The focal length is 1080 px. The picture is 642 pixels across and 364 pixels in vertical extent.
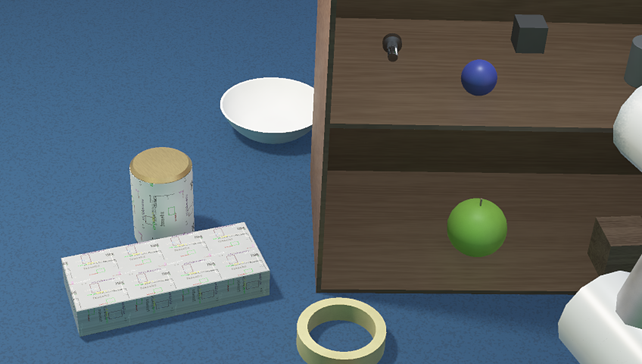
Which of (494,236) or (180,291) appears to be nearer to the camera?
(180,291)

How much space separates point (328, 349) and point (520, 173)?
18.11 inches

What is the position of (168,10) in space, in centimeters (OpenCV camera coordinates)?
(-26.2, -29.4, 185.4)

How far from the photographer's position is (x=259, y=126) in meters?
1.558

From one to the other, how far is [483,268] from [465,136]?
21.3 cm

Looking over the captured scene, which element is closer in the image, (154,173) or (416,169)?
(154,173)

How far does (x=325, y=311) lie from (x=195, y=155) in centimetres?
37.4

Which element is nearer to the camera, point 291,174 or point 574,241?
point 574,241

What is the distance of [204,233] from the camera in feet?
4.242

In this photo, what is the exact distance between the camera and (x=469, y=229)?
1.291 meters

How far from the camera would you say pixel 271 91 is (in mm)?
1594

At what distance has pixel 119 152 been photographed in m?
1.495

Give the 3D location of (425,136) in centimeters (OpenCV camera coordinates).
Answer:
(14.0, -6.1, 144.4)

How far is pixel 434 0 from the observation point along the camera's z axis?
4.361ft

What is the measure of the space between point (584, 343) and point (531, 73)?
36.0 centimetres

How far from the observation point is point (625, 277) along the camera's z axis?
1031mm

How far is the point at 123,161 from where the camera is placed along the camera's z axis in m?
1.477
